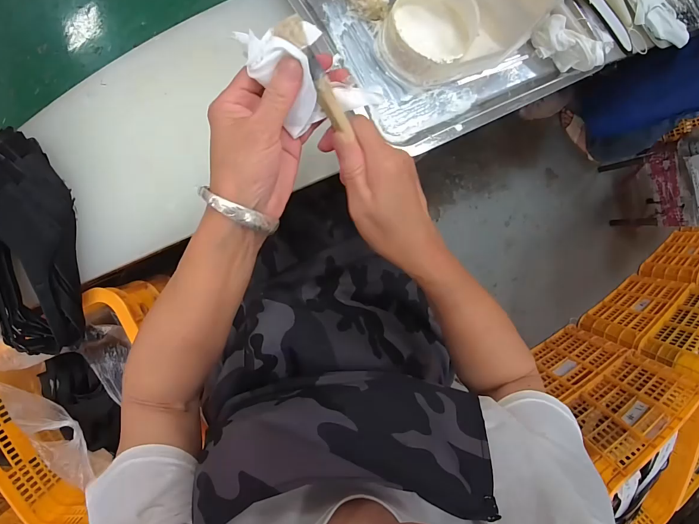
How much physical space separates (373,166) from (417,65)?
0.480ft

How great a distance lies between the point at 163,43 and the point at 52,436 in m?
0.991

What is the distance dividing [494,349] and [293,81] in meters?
0.277

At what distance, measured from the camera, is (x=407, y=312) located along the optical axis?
19.06 inches

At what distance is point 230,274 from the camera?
0.810 feet

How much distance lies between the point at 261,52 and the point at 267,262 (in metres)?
0.337

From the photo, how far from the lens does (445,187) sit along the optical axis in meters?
1.187

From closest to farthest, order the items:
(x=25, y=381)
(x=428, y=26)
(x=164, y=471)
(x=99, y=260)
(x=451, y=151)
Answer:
1. (x=164, y=471)
2. (x=428, y=26)
3. (x=99, y=260)
4. (x=25, y=381)
5. (x=451, y=151)

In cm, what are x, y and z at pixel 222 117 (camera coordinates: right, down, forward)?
(-8.0, -9.3, 21.3)

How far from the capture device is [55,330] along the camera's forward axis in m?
0.313

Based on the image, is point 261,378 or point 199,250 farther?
point 261,378

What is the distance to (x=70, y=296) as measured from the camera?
32.8cm

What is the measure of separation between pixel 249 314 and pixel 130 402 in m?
0.188

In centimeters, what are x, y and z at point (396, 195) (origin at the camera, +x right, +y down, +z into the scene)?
(3.5, -4.6, 25.9)

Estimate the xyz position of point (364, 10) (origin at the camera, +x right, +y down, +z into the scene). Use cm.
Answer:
(3.0, -26.1, 32.2)

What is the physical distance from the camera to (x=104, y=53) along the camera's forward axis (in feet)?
1.198

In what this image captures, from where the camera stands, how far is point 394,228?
0.267 meters

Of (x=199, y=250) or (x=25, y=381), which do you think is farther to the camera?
(x=25, y=381)

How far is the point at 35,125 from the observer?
12.55 inches

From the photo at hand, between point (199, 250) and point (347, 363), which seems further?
point (347, 363)

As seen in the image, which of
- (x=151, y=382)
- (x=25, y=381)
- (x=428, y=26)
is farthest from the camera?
(x=25, y=381)

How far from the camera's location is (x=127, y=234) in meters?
0.353

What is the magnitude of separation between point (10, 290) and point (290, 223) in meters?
0.389
